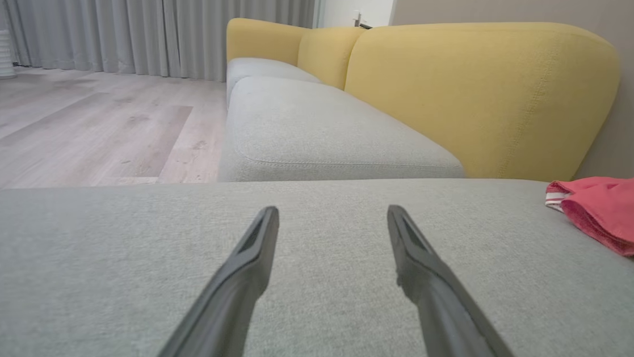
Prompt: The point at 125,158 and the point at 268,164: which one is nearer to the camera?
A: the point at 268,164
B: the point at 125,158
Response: A

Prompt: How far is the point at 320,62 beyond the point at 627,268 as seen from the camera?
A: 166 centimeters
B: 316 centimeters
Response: A

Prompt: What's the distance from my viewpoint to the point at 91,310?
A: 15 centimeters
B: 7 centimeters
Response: A

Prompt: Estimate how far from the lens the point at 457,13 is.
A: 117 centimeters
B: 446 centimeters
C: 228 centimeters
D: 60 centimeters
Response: A

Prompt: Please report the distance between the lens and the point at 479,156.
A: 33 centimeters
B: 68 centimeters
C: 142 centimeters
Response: B

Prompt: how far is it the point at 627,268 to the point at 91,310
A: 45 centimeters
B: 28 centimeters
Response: A

